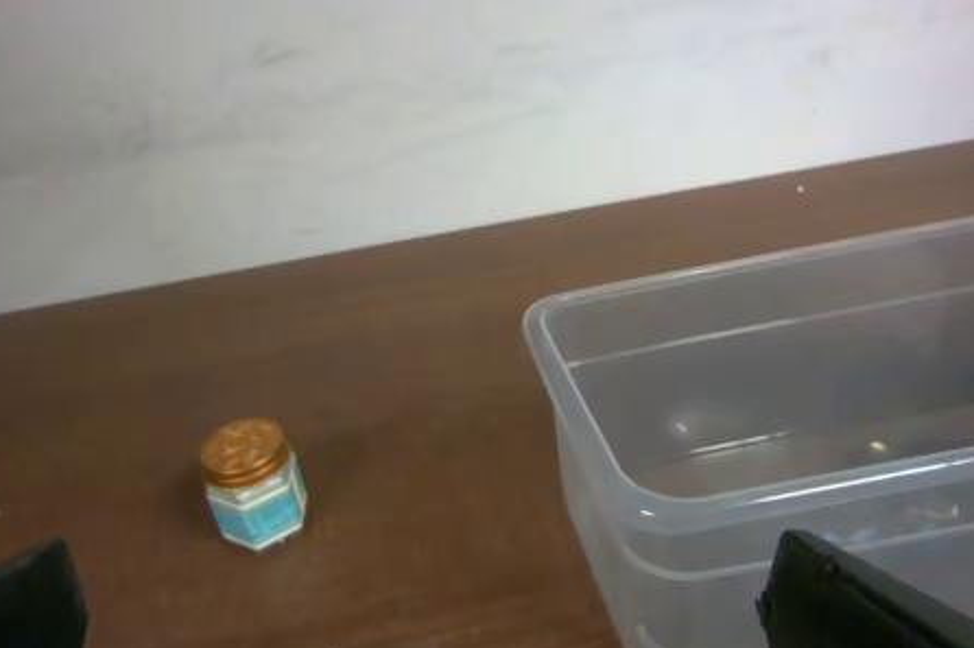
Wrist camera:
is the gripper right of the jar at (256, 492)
Yes.
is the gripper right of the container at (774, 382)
No.
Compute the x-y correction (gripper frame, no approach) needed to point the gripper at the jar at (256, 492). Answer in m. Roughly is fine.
0.08 to the left, 0.13 down
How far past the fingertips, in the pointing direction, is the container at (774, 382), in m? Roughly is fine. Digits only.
0.22
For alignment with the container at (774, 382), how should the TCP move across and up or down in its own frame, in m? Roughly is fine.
0.16 to the right, 0.10 down
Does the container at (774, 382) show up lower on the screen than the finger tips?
No.
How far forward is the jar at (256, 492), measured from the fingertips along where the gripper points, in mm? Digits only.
179
